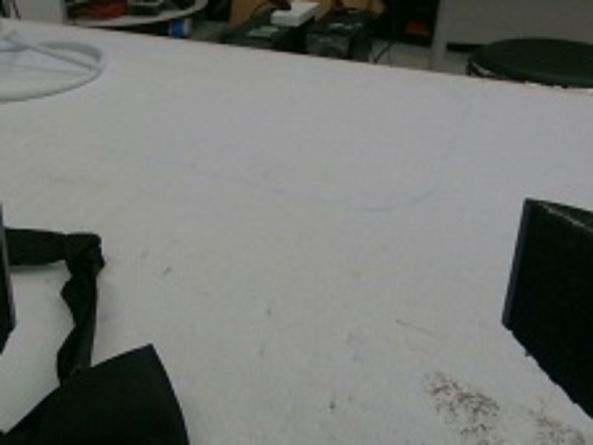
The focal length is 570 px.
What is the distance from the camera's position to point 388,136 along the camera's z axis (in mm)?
324

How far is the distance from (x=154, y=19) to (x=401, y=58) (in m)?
1.312

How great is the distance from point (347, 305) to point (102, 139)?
7.15 inches

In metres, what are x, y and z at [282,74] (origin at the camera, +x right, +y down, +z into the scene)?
(-0.011, -0.107, 0.409)

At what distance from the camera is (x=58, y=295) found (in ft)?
0.634

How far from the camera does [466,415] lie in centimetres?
16.7

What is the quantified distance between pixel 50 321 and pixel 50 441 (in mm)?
64

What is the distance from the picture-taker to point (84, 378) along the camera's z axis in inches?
5.40

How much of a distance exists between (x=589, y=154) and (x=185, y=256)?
8.57 inches

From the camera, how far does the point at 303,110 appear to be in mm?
352

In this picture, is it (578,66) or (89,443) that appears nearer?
(89,443)

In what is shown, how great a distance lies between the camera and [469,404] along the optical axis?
0.170 metres

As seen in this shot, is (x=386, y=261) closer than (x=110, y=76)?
Yes

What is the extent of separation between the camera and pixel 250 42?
5.343 ft

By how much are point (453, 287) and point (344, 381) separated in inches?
2.50

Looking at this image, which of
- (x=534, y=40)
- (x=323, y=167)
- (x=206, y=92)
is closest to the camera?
(x=323, y=167)

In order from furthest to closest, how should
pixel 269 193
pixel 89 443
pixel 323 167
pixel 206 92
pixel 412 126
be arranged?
1. pixel 206 92
2. pixel 412 126
3. pixel 323 167
4. pixel 269 193
5. pixel 89 443

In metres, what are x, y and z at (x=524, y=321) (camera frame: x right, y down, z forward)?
(0.037, 0.016, 0.101)

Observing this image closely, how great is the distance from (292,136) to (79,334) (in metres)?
0.189

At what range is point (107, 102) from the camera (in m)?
0.354

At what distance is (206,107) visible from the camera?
0.350m

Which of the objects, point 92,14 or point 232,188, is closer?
point 232,188

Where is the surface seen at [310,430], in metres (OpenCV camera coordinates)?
(0.003, 0.056, 0.157)
